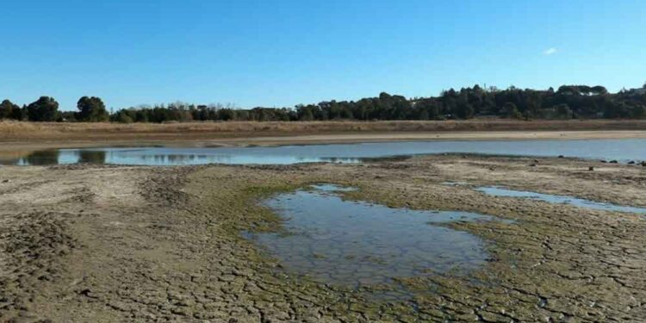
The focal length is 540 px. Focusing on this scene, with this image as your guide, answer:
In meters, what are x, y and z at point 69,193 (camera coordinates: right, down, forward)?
(-7.71, 0.97, 16.27)

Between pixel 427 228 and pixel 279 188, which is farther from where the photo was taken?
pixel 279 188

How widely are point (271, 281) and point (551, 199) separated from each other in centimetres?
1087

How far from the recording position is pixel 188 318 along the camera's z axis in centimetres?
619

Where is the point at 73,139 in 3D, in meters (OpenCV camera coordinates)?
(-25.29, -2.18, 54.28)

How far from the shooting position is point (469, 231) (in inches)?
444

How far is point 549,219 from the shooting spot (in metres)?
12.4

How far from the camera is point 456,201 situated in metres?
15.2

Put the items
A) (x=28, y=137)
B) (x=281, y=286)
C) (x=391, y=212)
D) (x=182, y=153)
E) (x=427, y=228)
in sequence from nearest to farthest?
1. (x=281, y=286)
2. (x=427, y=228)
3. (x=391, y=212)
4. (x=182, y=153)
5. (x=28, y=137)

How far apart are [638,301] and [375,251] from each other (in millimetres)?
4211

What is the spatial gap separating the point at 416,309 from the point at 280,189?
11.9 metres

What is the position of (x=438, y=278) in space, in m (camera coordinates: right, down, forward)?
(1.71, 1.73, 7.91)

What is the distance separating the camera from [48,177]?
20953 millimetres

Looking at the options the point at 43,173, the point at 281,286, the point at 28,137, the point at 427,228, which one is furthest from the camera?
the point at 28,137

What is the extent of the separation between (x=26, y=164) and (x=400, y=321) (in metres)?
28.0

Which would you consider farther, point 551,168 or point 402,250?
point 551,168

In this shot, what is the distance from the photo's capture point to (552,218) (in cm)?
1249

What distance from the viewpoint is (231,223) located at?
12.1m

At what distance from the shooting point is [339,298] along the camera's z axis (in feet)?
23.0

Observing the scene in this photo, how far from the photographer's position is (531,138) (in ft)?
196

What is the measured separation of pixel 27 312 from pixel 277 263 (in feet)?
12.0

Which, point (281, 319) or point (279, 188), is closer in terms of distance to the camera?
point (281, 319)

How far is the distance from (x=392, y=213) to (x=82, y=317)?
8.68m
